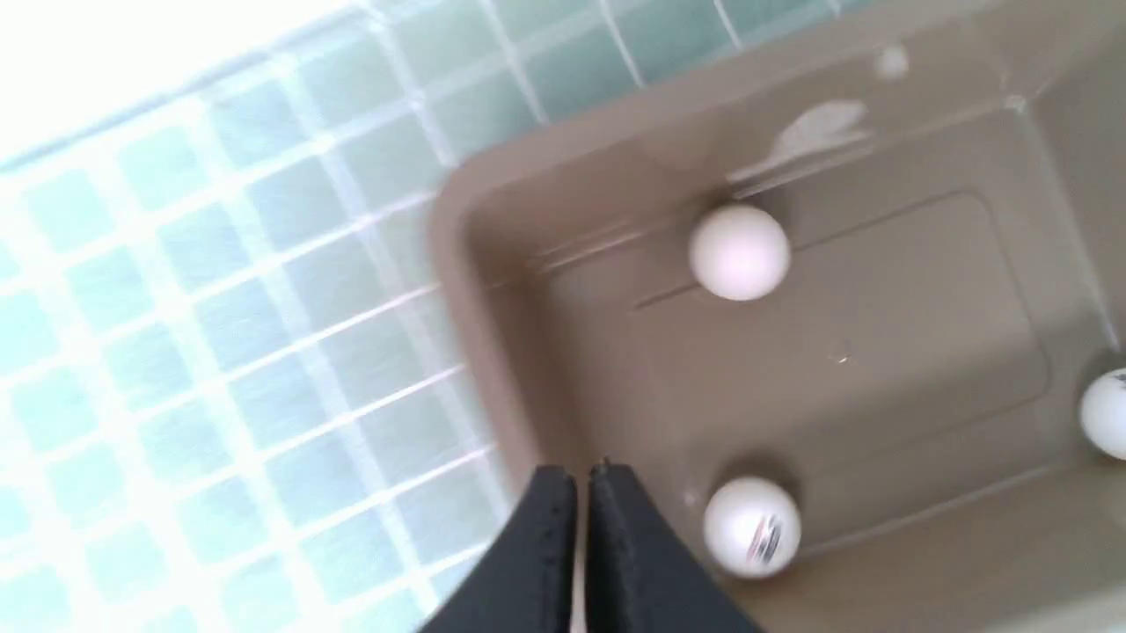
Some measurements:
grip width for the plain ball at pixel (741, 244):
4.1 centimeters
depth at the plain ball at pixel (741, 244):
32.8 centimeters
